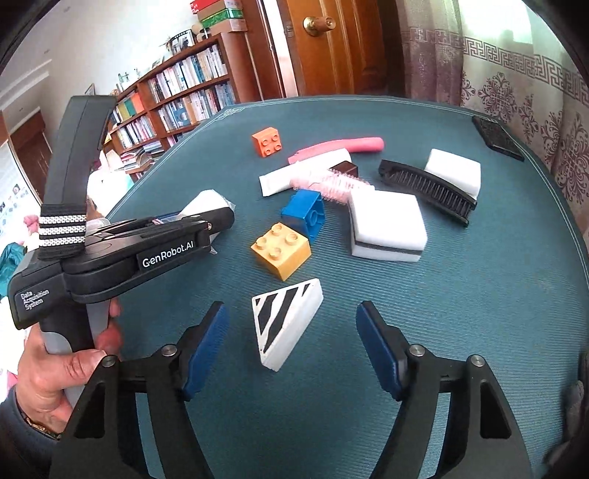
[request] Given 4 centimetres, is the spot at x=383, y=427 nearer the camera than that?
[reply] no
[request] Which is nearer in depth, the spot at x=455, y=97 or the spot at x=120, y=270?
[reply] the spot at x=120, y=270
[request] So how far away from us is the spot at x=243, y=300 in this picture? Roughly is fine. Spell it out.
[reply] sixteen centimetres
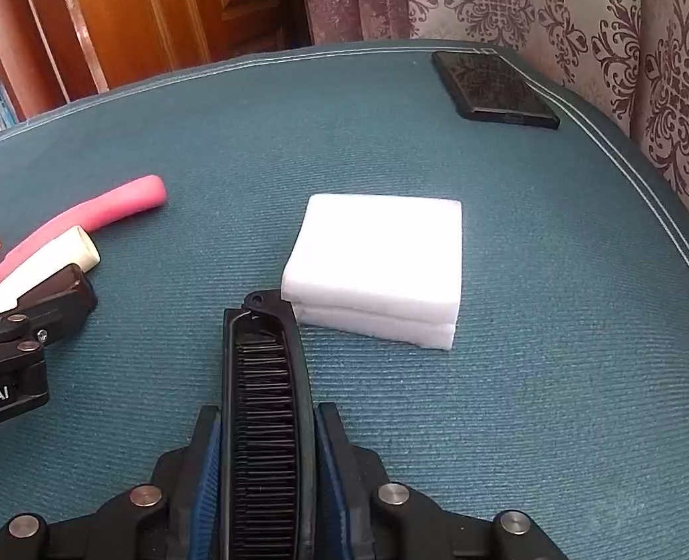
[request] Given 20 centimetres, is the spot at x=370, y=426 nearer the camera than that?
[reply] yes
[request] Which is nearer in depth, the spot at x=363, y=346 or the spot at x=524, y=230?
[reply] the spot at x=363, y=346
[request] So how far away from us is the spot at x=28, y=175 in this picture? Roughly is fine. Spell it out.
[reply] twenty-eight centimetres
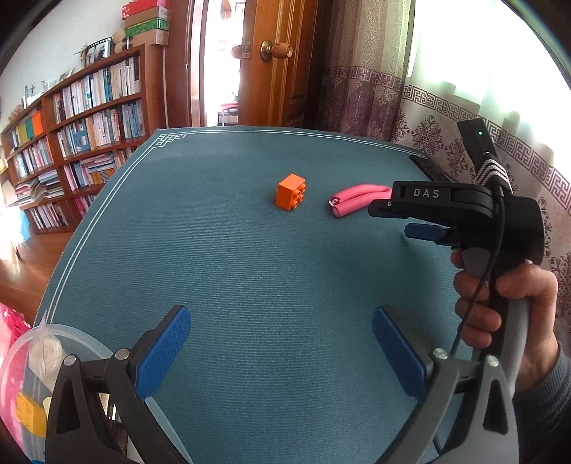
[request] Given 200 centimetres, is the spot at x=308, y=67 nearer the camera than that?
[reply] yes
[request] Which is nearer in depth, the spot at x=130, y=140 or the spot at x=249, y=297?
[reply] the spot at x=249, y=297
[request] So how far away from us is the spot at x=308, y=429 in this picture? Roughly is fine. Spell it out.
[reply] eleven centimetres
